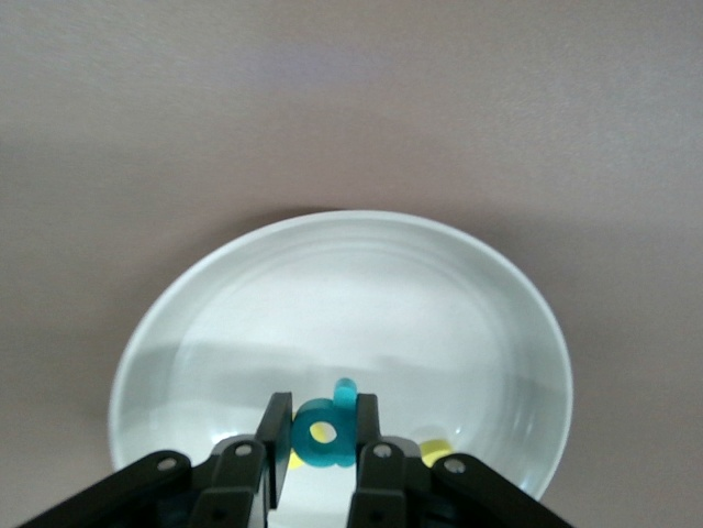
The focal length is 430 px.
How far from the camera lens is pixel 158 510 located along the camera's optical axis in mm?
101

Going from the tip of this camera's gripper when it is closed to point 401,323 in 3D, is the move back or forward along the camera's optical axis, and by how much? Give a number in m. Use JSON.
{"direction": "forward", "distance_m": 0.029}

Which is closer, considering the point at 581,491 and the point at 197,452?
the point at 197,452

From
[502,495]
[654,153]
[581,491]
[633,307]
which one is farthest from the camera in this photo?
[581,491]

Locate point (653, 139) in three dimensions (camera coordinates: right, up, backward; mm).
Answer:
(133, 56, -187)

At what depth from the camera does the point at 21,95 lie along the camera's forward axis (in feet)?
0.519

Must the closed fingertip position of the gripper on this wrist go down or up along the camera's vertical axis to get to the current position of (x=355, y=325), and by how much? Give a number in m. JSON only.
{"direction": "up", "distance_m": 0.033}

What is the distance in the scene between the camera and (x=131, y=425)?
0.571ft

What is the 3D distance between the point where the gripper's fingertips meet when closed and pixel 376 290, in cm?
5.8

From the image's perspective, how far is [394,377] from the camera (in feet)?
0.659

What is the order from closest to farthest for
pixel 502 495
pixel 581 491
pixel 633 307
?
1. pixel 502 495
2. pixel 633 307
3. pixel 581 491

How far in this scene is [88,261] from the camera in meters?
0.177

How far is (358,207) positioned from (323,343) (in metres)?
0.063

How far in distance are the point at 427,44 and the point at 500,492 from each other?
157 mm

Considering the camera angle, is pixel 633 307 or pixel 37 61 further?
pixel 633 307

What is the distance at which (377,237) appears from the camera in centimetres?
17.3

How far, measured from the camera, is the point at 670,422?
23.1 cm

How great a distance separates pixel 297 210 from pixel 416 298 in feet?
0.213

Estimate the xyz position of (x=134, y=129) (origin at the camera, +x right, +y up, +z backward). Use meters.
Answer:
(-0.086, 0.053, -0.165)

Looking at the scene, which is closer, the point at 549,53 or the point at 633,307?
the point at 549,53

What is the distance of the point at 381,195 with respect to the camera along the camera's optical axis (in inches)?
7.15

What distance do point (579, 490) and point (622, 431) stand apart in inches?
1.64

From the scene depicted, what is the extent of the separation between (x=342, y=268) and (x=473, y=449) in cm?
11.8

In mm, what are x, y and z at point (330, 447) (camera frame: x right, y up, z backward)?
(-9, -64, -150)

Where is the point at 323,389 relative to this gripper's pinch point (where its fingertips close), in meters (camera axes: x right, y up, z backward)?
(-0.004, 0.002, -0.035)

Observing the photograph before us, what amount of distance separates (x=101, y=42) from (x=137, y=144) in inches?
1.48

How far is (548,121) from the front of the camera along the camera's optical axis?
0.180 m
